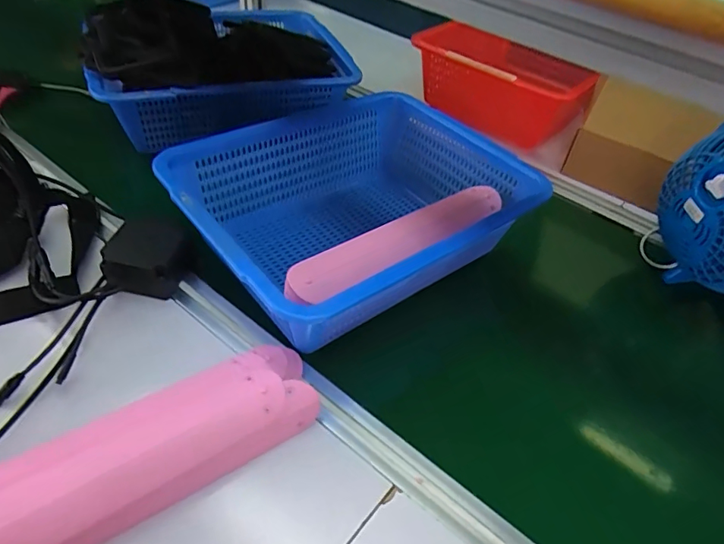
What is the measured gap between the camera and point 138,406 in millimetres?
439

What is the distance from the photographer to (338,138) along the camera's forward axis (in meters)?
0.697

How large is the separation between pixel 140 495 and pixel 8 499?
0.086 metres

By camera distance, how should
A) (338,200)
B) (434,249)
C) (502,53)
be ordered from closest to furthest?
(434,249) → (338,200) → (502,53)

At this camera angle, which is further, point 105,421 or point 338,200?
point 338,200

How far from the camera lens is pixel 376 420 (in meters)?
0.485

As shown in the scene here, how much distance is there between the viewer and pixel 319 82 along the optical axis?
0.721 m

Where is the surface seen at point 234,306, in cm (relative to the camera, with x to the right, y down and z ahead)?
(-14.3, 3.9, 56.3)

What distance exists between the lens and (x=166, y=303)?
554mm

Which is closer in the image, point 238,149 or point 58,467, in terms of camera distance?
point 58,467

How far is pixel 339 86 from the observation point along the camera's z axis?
0.750 m

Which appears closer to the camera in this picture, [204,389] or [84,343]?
[204,389]

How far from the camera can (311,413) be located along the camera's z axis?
0.460m

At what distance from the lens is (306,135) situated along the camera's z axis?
66.4 cm

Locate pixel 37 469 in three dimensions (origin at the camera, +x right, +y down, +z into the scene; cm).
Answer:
(-24.6, 15.0, 38.1)

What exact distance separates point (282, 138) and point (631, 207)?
53.7 cm

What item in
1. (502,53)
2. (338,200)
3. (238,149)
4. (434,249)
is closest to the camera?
(434,249)

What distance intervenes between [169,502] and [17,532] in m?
0.100

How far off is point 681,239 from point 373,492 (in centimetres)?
47.2

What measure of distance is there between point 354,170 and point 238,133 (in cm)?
19.5

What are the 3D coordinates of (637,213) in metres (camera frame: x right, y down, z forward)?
(0.418, -0.089, 0.763)

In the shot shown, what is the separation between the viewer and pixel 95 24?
0.659m

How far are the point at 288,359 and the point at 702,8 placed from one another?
0.403 meters
